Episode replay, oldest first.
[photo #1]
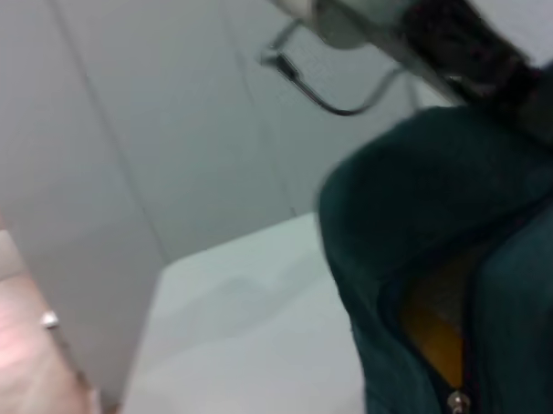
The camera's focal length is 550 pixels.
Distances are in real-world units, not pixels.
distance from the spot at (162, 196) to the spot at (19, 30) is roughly 0.50 metres
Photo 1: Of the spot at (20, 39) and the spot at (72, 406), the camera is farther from the spot at (72, 406).
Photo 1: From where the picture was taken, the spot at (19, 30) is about 1.27 metres away.
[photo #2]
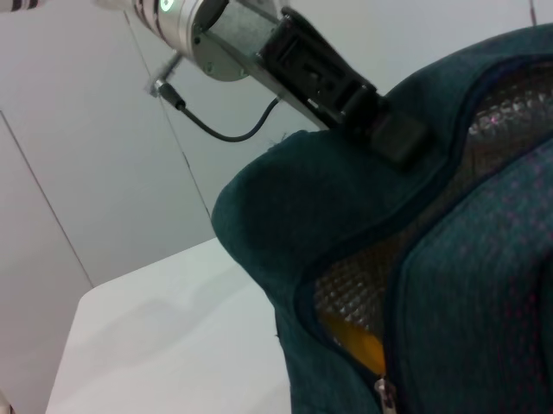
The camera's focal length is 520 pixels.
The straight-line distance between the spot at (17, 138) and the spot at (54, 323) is 0.52 metres.
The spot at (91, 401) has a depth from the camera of 0.44 metres.
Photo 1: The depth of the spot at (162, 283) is 0.65 metres.
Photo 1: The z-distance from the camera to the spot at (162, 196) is 1.42 metres.
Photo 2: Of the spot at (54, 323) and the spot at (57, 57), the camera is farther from the spot at (54, 323).
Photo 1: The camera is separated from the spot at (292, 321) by 0.49 metres.
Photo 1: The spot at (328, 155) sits 1.37 metres from the camera.
